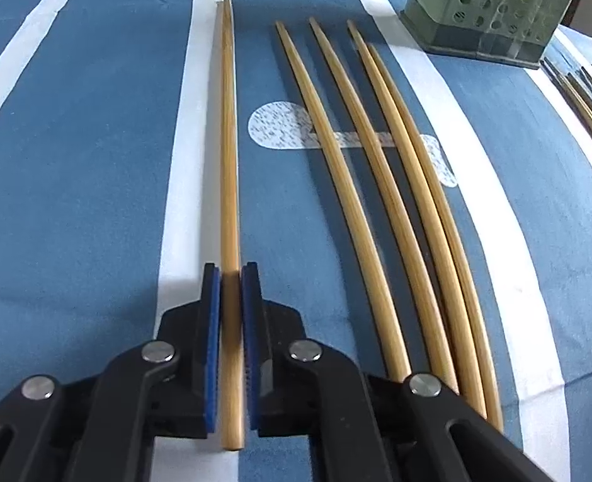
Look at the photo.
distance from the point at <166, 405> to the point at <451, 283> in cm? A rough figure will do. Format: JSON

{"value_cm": 12}

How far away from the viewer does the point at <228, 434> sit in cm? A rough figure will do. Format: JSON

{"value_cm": 11}

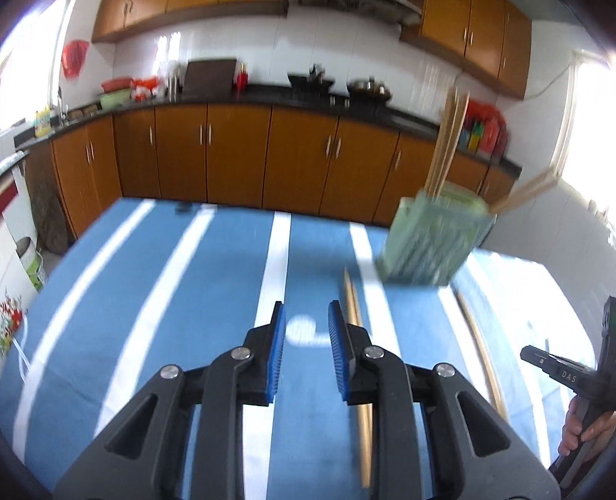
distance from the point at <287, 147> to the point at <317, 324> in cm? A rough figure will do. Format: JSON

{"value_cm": 127}

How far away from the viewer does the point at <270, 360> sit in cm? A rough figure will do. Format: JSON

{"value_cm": 8}

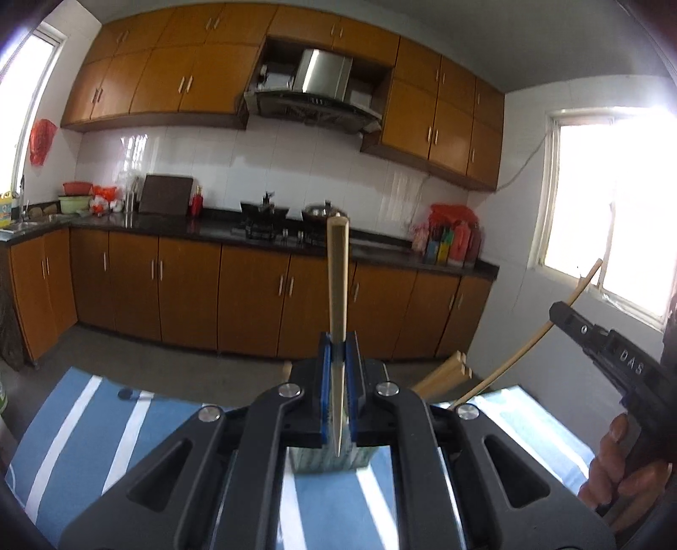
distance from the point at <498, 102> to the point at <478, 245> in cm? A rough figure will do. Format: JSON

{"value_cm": 138}

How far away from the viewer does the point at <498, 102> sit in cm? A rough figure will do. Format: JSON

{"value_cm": 163}

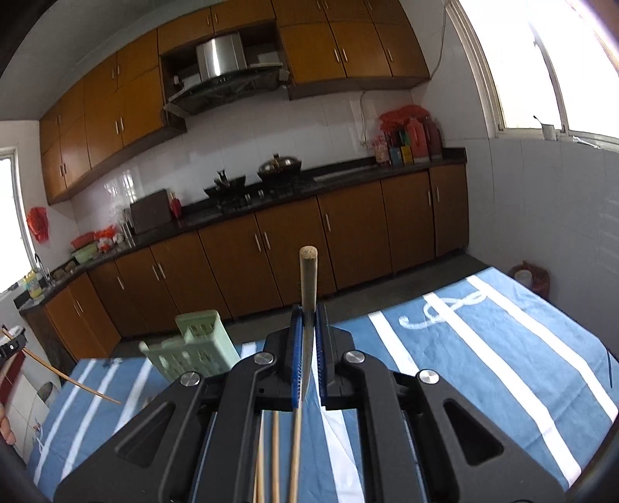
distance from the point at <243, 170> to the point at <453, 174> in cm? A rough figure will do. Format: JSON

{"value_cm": 165}

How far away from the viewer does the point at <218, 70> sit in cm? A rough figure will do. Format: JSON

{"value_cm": 126}

